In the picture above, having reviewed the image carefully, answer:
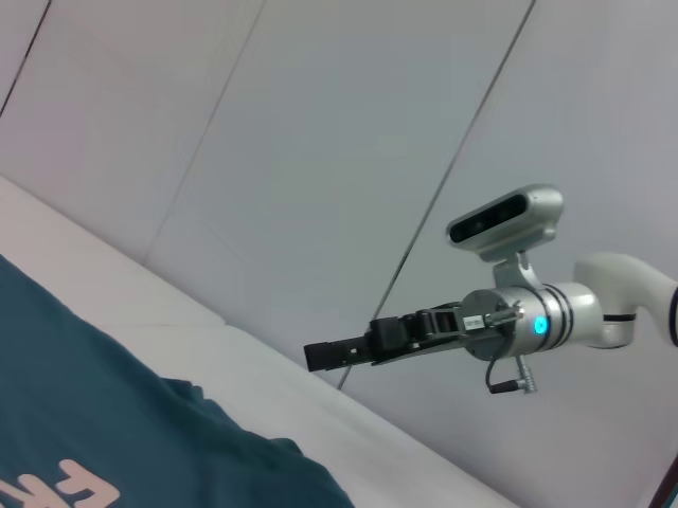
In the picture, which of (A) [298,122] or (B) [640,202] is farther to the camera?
(A) [298,122]

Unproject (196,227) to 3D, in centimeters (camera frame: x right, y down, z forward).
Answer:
(-20.9, -4.9, 99.8)

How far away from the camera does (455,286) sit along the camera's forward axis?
85.9 cm

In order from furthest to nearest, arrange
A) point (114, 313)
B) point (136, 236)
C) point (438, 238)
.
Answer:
point (136, 236), point (438, 238), point (114, 313)

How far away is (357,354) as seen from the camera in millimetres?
518

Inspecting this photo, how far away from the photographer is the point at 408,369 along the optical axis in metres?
0.879

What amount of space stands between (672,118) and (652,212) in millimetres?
114

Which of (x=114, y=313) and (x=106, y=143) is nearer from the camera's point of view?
(x=114, y=313)

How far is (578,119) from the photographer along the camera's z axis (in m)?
0.811

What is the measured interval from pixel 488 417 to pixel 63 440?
0.561 m

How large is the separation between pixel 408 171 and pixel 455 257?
134mm

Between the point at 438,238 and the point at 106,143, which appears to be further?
the point at 106,143

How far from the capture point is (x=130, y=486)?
0.433m

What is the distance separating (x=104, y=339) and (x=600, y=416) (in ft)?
1.921

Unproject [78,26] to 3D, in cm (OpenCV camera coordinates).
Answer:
(-41.7, -38.2, 107.4)

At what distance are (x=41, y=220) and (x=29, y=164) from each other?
0.605 ft

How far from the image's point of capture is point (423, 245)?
87.5cm

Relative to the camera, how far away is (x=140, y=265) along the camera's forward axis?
1.024 meters

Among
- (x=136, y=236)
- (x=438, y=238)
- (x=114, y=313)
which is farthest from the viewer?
(x=136, y=236)

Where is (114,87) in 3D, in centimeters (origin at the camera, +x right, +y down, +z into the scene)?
(-35.0, -27.7, 105.0)

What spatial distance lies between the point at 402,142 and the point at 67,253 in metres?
0.480

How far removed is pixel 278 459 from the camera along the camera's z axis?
1.762ft

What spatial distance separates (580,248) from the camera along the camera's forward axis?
0.805 meters
